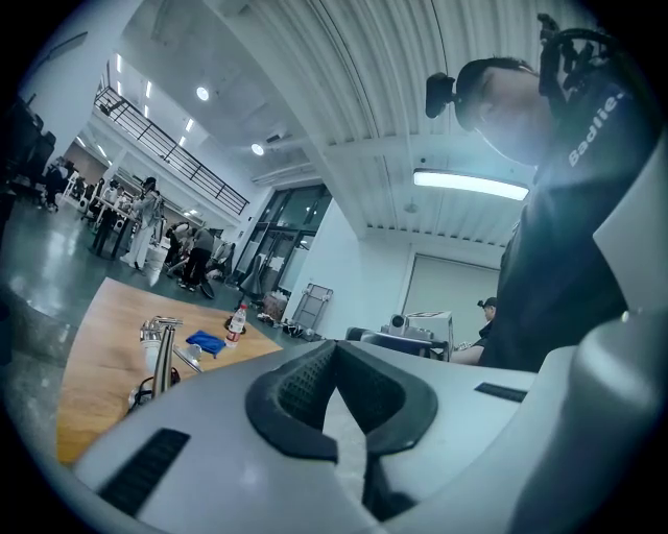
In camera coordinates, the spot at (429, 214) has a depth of 224.7cm.
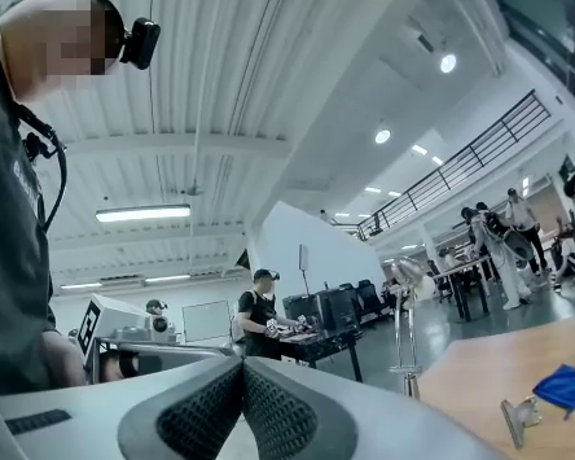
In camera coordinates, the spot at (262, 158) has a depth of 241.2cm.
